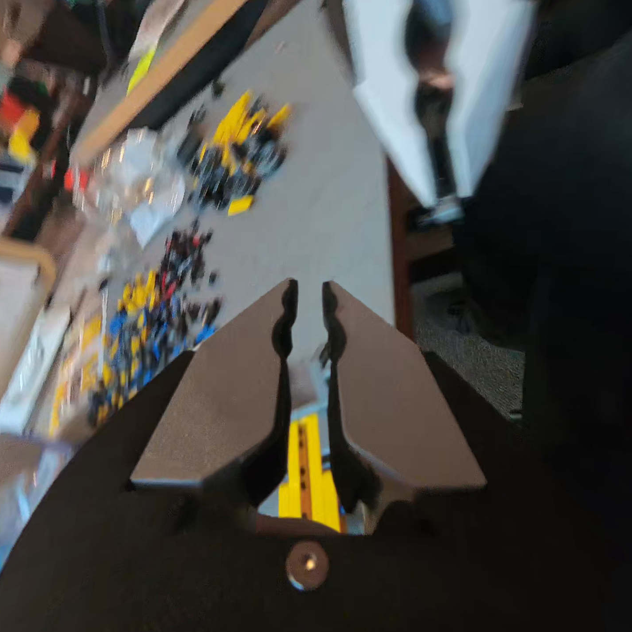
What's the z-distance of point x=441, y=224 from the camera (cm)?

Its depth is about 14.2 centimeters.

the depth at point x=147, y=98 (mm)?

About 678 millimeters from the camera.

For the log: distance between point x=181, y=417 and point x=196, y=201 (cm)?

I'd say 43.2 centimeters.

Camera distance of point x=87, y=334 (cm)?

The camera is 53.9 centimeters from point x=87, y=334.

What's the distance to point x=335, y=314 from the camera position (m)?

About 0.110 meters.

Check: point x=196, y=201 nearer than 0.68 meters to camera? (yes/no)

Yes.

